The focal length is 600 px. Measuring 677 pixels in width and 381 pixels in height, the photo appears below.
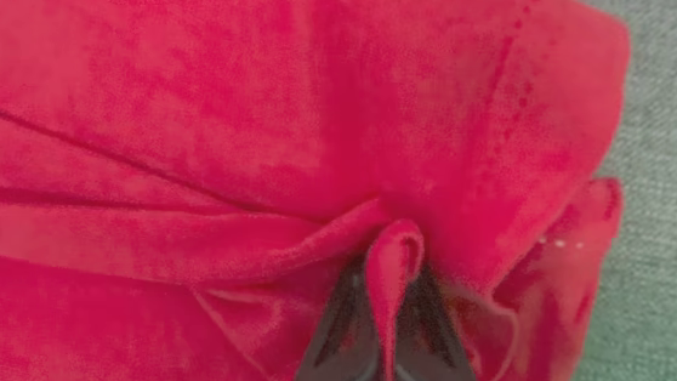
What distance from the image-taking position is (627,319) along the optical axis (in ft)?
0.316

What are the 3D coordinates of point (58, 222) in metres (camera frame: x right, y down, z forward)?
(-0.045, 0.005, 0.100)

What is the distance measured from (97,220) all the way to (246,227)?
0.95 inches

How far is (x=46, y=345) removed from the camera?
103mm

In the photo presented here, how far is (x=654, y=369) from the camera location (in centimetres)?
9.5

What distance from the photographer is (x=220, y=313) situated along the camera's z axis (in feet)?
0.322

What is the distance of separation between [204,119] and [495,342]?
0.188 feet

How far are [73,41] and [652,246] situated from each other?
0.327ft

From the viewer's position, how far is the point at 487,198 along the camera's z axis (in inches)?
3.47

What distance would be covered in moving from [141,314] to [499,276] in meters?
0.058

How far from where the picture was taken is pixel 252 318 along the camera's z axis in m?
0.097

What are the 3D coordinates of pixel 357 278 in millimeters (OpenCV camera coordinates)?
(3, 13, 92)

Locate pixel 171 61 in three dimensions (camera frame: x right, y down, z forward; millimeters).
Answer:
(-26, -21, 97)

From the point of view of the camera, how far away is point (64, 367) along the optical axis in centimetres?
10.2

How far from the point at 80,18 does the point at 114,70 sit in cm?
1.0

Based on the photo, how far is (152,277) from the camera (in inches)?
3.87

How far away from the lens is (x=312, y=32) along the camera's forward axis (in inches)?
3.69
